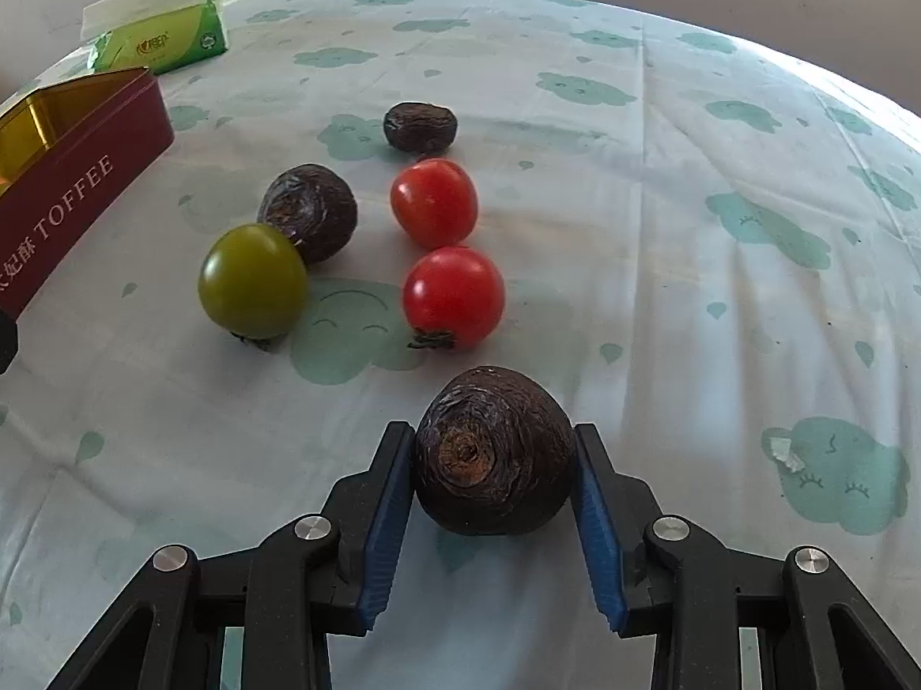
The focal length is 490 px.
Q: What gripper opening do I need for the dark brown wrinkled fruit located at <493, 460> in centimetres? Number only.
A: 3.7
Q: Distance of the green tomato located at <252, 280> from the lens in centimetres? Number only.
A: 13.1
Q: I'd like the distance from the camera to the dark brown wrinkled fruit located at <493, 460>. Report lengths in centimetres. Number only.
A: 10.0
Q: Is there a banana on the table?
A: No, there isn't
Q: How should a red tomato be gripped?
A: Gently, to avoid crushing it
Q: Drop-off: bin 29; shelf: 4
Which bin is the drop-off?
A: Bin 29
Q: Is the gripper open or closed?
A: It is partly closed, holding a dark brown round object.
